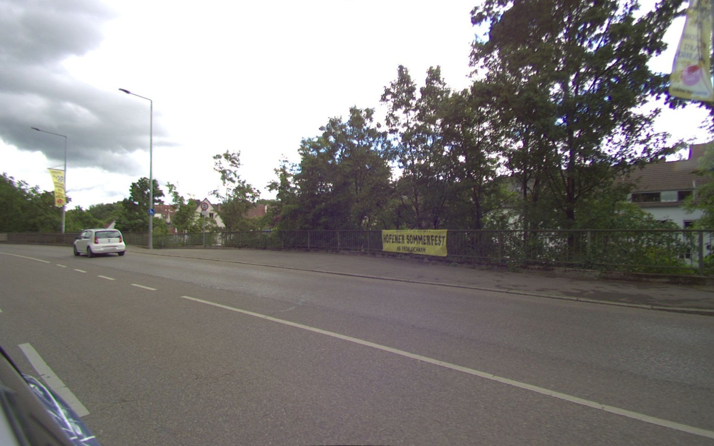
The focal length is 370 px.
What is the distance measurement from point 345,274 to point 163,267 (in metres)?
7.82

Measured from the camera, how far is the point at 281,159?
85.2 feet

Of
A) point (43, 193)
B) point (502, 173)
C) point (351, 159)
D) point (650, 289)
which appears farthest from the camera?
point (43, 193)

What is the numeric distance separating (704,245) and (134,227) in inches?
1713

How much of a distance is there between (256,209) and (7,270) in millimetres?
17772

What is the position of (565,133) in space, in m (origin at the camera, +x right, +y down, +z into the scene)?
(5.49, -2.21, 9.52)

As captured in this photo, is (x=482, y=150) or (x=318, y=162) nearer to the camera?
(x=482, y=150)

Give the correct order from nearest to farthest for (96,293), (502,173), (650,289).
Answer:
(650,289), (96,293), (502,173)

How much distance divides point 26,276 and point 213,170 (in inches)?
813

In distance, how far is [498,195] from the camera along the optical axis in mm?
17409

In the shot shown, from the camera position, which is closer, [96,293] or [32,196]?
[96,293]

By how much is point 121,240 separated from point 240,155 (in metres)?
15.5

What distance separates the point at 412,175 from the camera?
1962 cm

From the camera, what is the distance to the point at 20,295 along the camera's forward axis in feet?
29.3

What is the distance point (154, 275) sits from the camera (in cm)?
1206

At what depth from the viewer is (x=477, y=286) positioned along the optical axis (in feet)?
28.4

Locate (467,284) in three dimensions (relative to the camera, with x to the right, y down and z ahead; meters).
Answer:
(2.76, 1.46, 8.80)

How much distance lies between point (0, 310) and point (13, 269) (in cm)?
1079

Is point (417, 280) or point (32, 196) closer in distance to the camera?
point (417, 280)

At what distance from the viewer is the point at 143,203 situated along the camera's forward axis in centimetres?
4097

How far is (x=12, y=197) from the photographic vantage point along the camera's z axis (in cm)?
5026

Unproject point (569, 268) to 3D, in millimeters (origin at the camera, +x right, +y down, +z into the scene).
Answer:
(5847, 1211, 9963)

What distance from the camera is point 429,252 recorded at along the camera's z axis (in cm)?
1383
